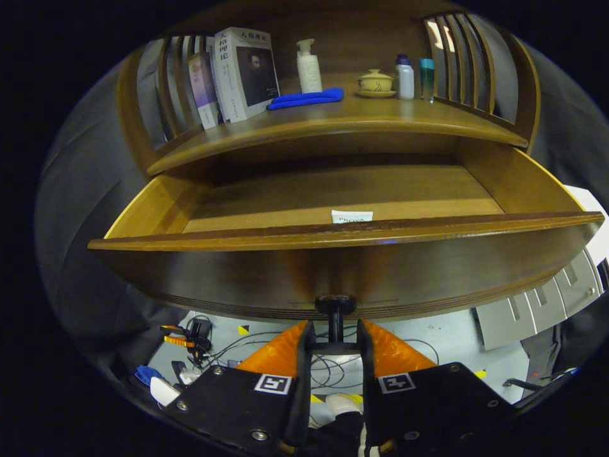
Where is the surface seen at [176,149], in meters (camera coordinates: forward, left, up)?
(0.267, 0.215, 0.147)

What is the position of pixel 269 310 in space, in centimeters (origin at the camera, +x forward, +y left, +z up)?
(14.4, 2.8, -7.0)

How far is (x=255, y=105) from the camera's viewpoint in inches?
12.06

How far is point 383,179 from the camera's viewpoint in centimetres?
28.5

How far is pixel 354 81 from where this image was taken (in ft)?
1.218

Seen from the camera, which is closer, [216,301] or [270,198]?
[216,301]

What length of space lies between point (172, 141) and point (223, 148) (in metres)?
0.164

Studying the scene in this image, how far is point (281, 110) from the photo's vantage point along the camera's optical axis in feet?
0.989

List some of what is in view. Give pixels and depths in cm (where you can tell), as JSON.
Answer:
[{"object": "knob", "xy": [335, 306], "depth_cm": 11.2}, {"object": "drawer", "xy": [340, 235]}]

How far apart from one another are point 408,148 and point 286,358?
41.1cm

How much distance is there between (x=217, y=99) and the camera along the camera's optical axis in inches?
11.61

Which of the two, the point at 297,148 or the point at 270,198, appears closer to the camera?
the point at 270,198

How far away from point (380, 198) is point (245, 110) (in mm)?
277

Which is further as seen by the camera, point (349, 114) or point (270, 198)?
point (270, 198)

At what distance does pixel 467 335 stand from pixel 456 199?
2.501 feet

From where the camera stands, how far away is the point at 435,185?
256 mm

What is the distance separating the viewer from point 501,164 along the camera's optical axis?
17.2 centimetres

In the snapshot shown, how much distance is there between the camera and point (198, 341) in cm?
69.3
